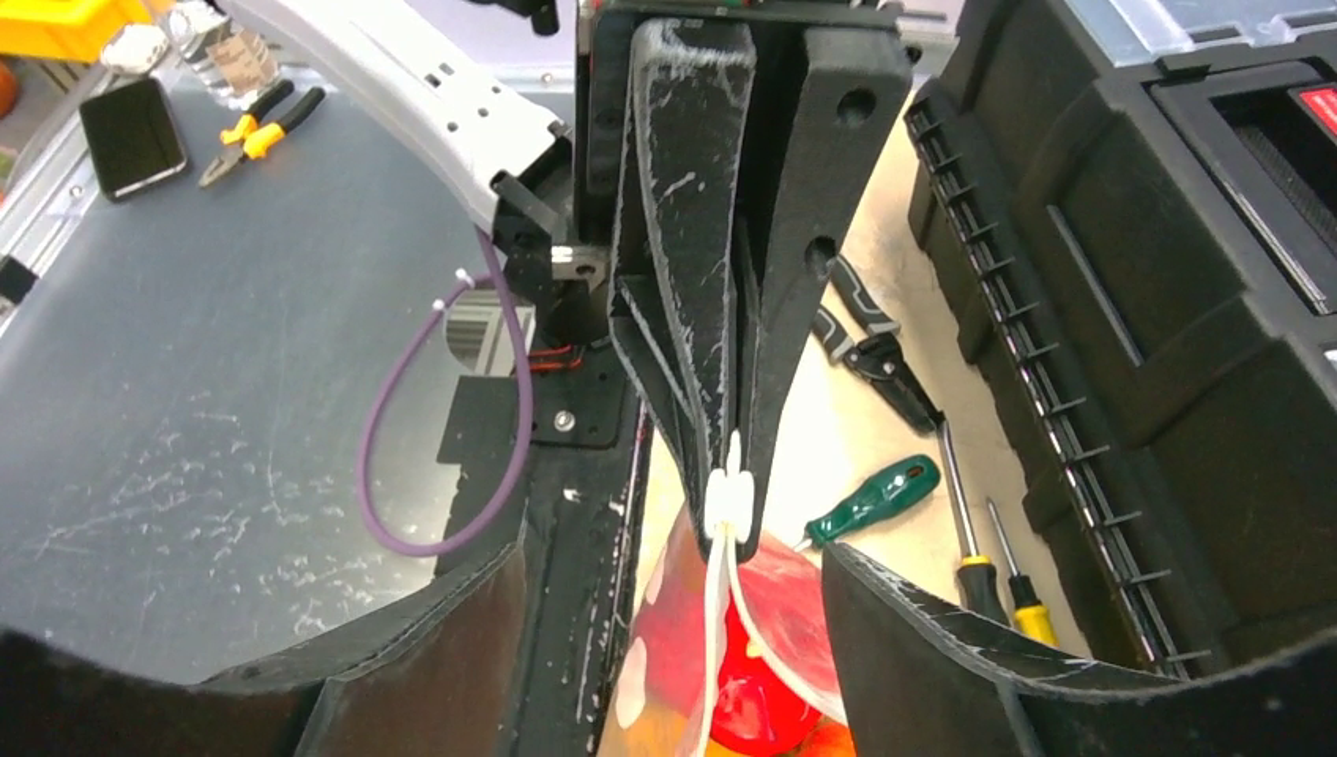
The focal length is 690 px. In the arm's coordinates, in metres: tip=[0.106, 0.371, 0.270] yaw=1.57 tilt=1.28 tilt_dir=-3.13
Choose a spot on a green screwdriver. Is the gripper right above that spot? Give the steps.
Green screwdriver: pixel (907, 480)
Going straight down, the gripper lands at: (700, 703)
Gap right in the picture ≈ 0.124 m
Gap up in the picture ≈ 0.113 m
Picture right, in the arm's axes = (cos(yaw), sin(yaw)) = (cos(1.57), sin(1.57)) = (0.001, 1.000)
Picture up, in the arm's axes = (-sin(yaw), cos(yaw)) = (-1.000, 0.001)
Move = gap right * picture right + gap up * picture up = 0.124 * (0.001, 1.000) + 0.113 * (-1.000, 0.001) = (-0.113, 0.124) m
Target = tip + move = (0.106, 0.371) + (-0.113, 0.124) = (-0.007, 0.495) m
Length of the move = sqrt((-0.113)^2 + 0.124^2) = 0.168 m
Lined up (within 0.02 m)? 0.168 >= 0.02, so no
